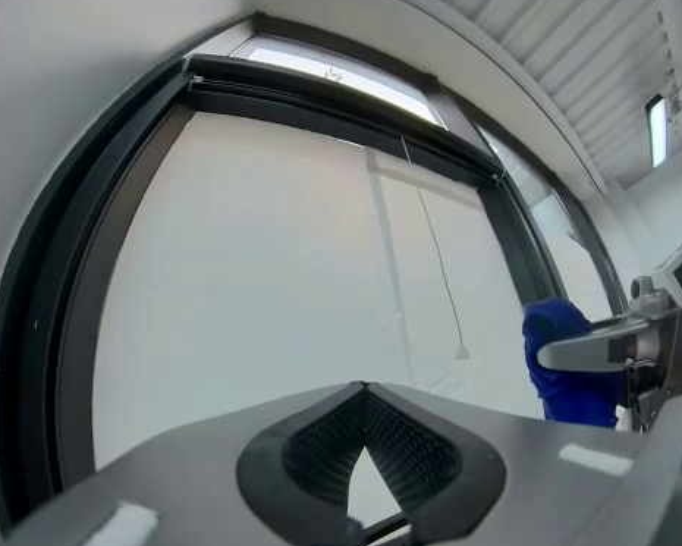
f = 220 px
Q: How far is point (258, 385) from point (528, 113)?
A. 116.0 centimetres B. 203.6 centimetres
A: B.
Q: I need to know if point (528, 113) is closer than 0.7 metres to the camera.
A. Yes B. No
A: B.
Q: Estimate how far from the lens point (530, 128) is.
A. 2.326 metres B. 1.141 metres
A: B.
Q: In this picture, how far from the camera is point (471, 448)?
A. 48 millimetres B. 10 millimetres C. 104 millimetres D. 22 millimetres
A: A.
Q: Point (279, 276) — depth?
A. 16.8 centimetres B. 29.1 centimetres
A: B.
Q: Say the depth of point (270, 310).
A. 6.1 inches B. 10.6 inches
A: B.
